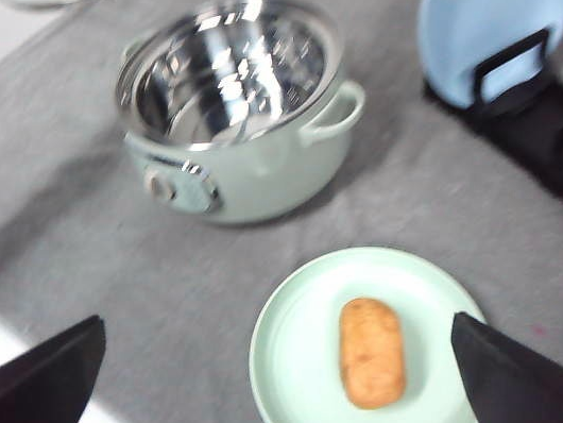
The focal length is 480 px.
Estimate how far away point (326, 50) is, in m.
0.487
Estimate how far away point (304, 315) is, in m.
0.454
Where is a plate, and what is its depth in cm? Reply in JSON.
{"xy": [291, 387], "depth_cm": 41.9}
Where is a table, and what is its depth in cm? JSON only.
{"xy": [461, 205], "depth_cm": 50.3}
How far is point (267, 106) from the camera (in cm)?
59.7
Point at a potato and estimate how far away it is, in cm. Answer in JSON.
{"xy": [373, 353], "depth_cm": 38.3}
